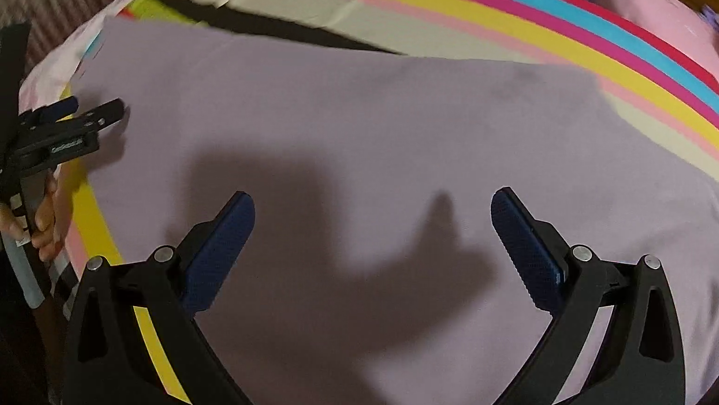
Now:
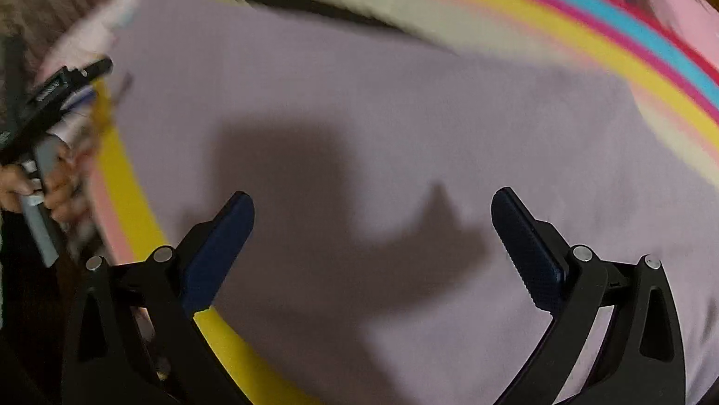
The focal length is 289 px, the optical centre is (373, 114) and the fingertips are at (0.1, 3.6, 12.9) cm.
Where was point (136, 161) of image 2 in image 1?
[106, 193]
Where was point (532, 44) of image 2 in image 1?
[500, 49]
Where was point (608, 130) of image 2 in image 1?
[584, 126]
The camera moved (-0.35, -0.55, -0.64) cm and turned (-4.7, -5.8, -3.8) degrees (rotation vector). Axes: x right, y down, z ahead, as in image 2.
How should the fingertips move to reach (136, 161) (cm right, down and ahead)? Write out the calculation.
Same point in image 1: (106, 193)
Lens distortion: too large to triangulate
Estimated depth ≈ 19.5 cm
Right of the camera ≈ -21.8 cm
Down from the camera ≈ 4.3 cm
Offset = (right, down, depth) - fingertips = (-21.8, 4.3, 19.5) - (0.1, 3.6, 12.9) = (-21.9, 0.7, 6.6) cm
Between the fingers? no
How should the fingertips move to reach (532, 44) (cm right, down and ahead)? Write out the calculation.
Same point in image 1: (500, 49)
Lens distortion: too large to triangulate
Estimated depth ≈ 23.5 cm
Right of the camera ≈ 14.8 cm
Down from the camera ≈ -6.6 cm
Offset = (right, down, depth) - fingertips = (14.8, -6.6, 23.5) - (0.1, 3.6, 12.9) = (14.7, -10.2, 10.6) cm
Between the fingers? no
